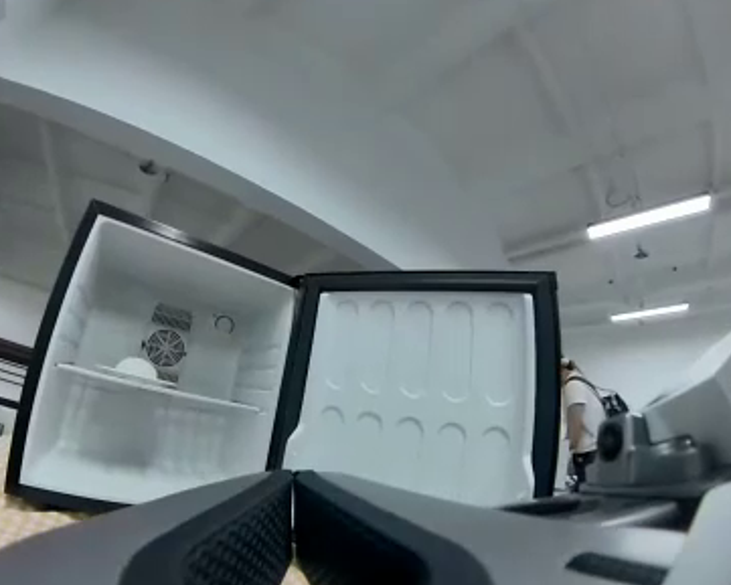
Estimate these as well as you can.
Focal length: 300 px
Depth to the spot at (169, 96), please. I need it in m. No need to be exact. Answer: It's about 1.31 m away.
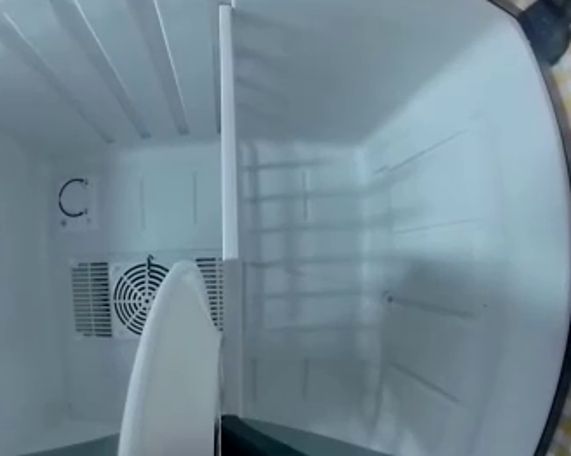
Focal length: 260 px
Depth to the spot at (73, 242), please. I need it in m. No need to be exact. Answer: It's about 0.23 m away.
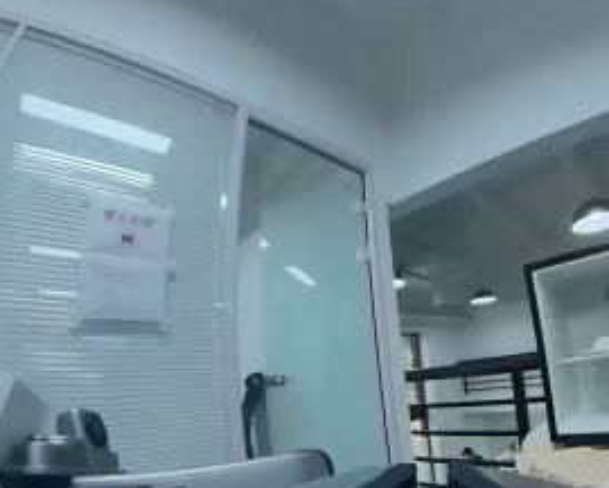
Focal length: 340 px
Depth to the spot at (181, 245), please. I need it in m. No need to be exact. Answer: It's about 1.46 m away.
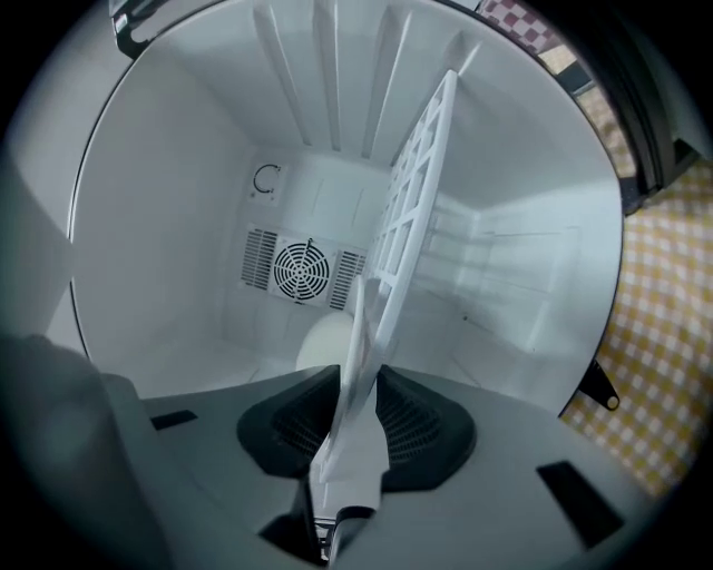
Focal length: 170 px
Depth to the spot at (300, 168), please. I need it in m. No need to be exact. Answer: It's about 0.21 m away.
